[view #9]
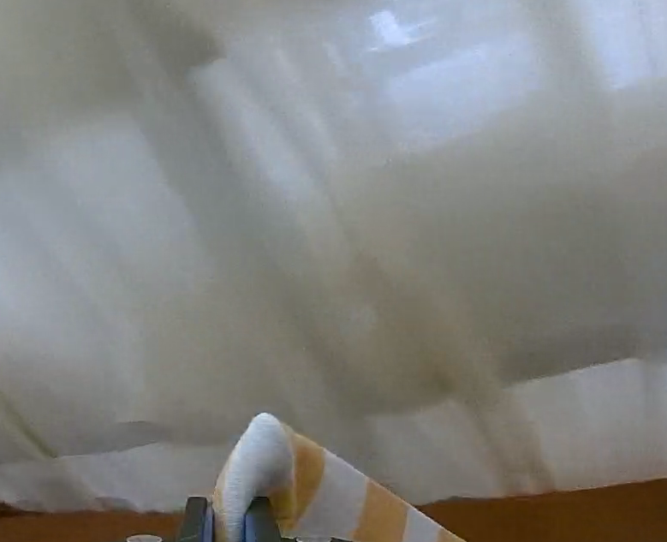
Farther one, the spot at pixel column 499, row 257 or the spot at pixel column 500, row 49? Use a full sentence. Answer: Measured from the camera, the farther of the spot at pixel column 499, row 257 and the spot at pixel column 500, row 49 is the spot at pixel column 499, row 257.
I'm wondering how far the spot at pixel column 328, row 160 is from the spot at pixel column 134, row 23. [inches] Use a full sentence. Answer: Between the spot at pixel column 134, row 23 and the spot at pixel column 328, row 160, the distance is 7.5 inches.
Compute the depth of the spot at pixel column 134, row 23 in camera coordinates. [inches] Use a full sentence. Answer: The distance between the lens and the spot at pixel column 134, row 23 is 18.4 inches.
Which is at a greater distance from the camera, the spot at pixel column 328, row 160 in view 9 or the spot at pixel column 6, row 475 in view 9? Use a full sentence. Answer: Of the spot at pixel column 328, row 160 in view 9 and the spot at pixel column 6, row 475 in view 9, the more remote from the camera is the spot at pixel column 6, row 475 in view 9.
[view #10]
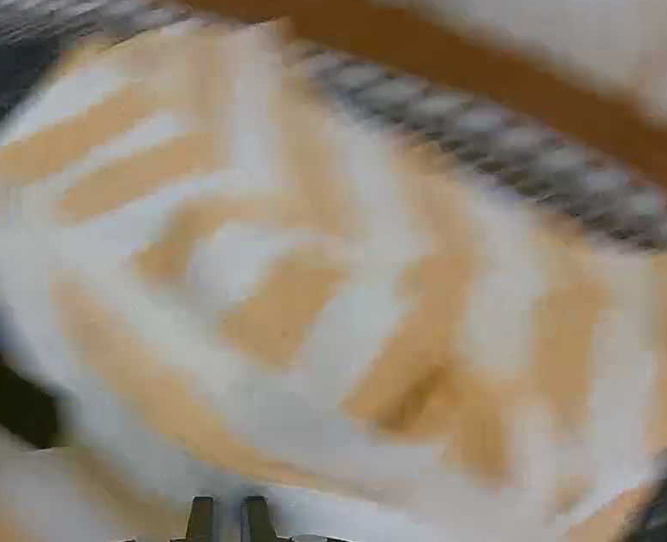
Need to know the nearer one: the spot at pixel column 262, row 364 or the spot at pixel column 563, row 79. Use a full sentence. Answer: Of the spot at pixel column 262, row 364 and the spot at pixel column 563, row 79, nearest the camera position is the spot at pixel column 262, row 364.
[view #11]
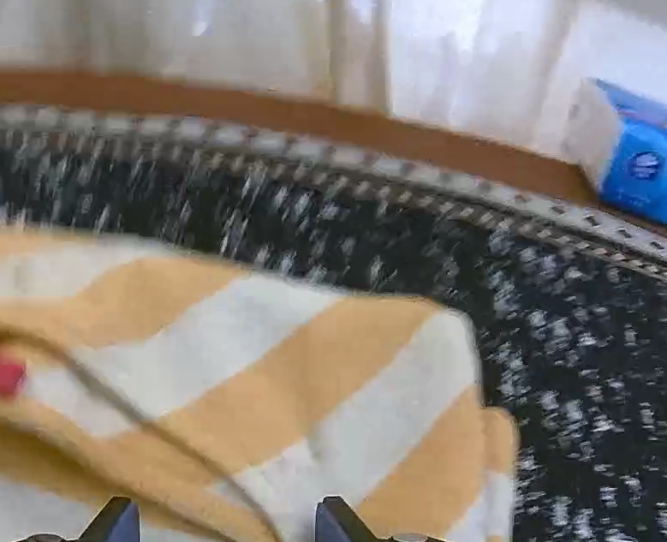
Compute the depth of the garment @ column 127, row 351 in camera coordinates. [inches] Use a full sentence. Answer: The estimated depth of the garment @ column 127, row 351 from the camera is 7.1 inches.
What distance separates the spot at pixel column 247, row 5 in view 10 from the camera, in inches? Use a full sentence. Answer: The distance from the camera to the spot at pixel column 247, row 5 in view 10 comes out to 14.6 inches.
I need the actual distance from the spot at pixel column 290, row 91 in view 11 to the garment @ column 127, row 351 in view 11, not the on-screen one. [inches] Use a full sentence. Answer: The distance of the spot at pixel column 290, row 91 in view 11 from the garment @ column 127, row 351 in view 11 is about 12.3 inches.
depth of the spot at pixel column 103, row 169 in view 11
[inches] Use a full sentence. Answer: The depth at the spot at pixel column 103, row 169 in view 11 is 12.3 inches.
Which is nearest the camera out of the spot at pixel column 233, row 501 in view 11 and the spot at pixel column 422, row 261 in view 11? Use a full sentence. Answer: Comparing the spot at pixel column 233, row 501 in view 11 with the spot at pixel column 422, row 261 in view 11, the nearer to the camera is the spot at pixel column 233, row 501 in view 11.
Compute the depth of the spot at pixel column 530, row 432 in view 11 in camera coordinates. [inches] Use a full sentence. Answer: The camera is separated from the spot at pixel column 530, row 432 in view 11 by 8.7 inches.
